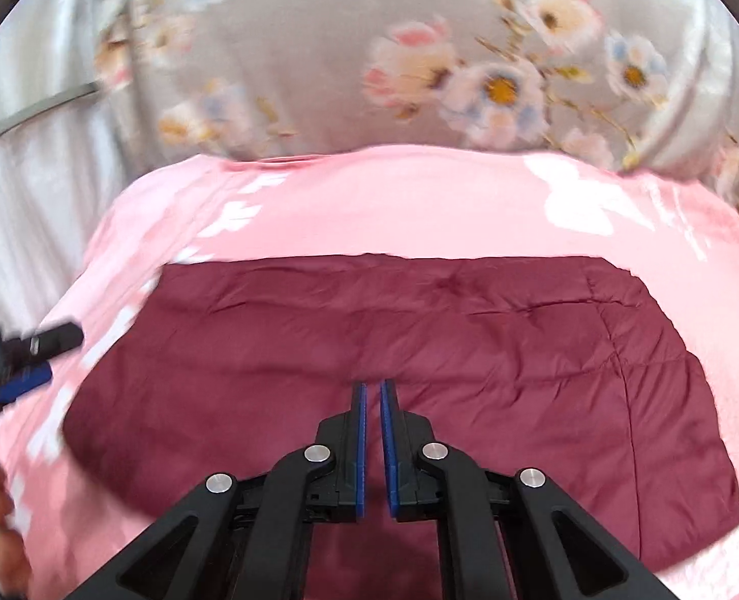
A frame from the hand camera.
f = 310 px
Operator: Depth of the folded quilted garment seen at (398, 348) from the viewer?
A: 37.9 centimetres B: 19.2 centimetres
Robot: B: 19.2 centimetres
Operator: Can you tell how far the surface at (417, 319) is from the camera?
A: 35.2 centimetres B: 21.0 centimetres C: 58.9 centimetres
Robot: B: 21.0 centimetres
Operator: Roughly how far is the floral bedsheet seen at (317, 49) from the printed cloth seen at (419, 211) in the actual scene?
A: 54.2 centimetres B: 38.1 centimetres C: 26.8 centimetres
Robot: B: 38.1 centimetres
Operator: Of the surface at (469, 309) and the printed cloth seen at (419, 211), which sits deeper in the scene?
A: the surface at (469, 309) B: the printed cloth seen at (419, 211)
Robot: B: the printed cloth seen at (419, 211)
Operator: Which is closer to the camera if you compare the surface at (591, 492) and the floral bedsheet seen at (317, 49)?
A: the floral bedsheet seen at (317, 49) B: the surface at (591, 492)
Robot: B: the surface at (591, 492)
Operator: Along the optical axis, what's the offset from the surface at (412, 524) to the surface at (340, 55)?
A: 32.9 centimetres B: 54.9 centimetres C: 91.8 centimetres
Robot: A: 32.9 centimetres
